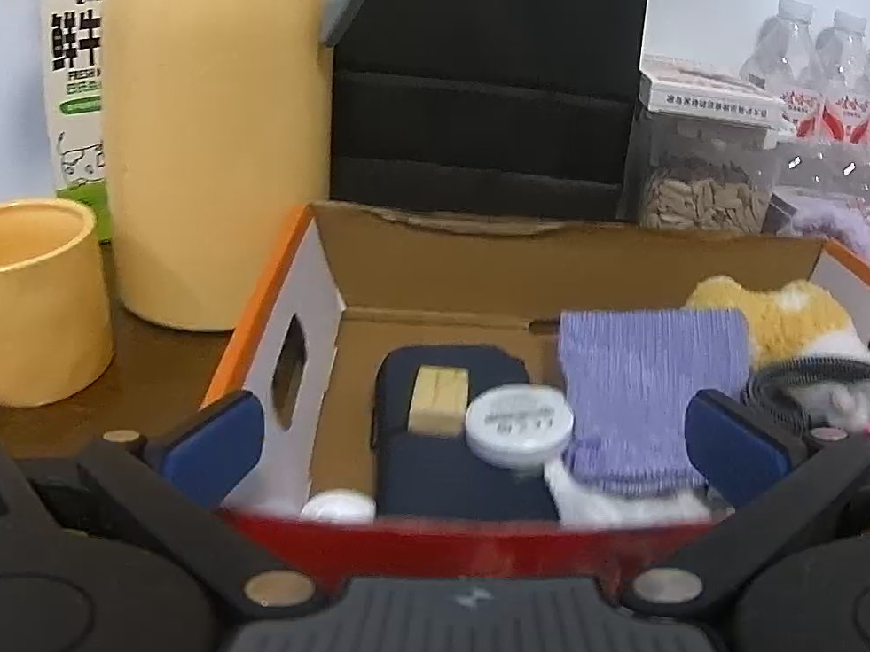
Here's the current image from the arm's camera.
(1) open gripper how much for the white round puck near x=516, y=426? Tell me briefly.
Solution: 4.0cm or so.
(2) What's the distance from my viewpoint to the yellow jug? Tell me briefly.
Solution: About 29.7cm.
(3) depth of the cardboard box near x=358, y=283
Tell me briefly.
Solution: Approximately 37.3cm.
